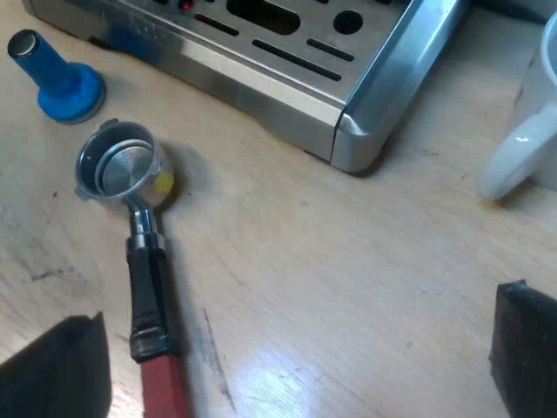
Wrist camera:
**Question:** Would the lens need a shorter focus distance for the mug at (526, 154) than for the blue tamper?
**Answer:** yes

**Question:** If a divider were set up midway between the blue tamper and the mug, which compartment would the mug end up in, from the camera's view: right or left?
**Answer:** right

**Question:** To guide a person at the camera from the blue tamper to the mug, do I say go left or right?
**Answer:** right

